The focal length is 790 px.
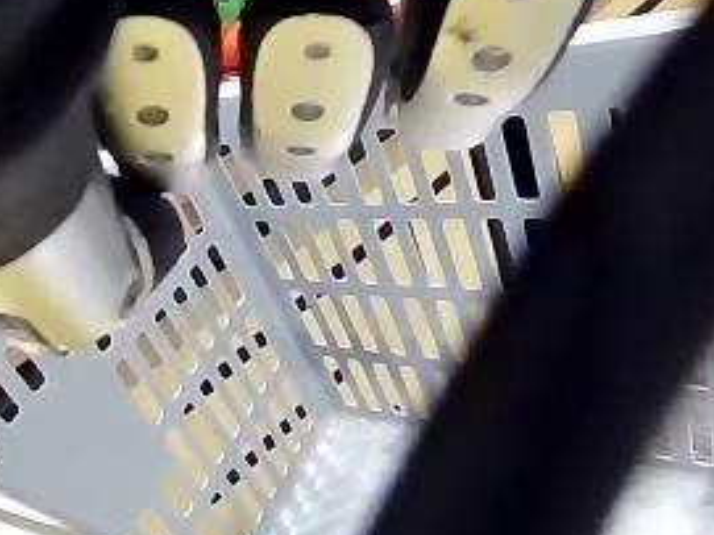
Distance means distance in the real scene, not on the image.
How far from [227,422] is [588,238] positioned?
336 millimetres

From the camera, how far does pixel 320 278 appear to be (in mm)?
367

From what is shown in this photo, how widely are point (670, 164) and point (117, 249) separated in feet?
0.231

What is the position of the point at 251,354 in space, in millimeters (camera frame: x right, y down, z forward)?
(-50, 42, 382)

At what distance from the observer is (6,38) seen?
57mm

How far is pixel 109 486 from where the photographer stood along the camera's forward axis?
1.065ft

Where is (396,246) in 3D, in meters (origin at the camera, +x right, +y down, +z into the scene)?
(0.015, -0.009, 0.339)

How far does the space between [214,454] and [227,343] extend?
52mm

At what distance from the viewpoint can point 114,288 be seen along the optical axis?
4.22 inches

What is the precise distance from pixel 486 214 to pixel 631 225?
0.258 meters

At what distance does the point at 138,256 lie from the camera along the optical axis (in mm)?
112

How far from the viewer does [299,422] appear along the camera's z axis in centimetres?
42.1

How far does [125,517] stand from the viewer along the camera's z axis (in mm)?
332

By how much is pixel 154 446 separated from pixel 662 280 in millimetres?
319

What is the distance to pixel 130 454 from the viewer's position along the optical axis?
33.3 centimetres

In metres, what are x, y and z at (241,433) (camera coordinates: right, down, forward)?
(-0.055, 0.079, 0.381)

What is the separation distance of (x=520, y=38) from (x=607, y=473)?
0.223 ft

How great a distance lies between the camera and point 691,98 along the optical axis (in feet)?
0.184
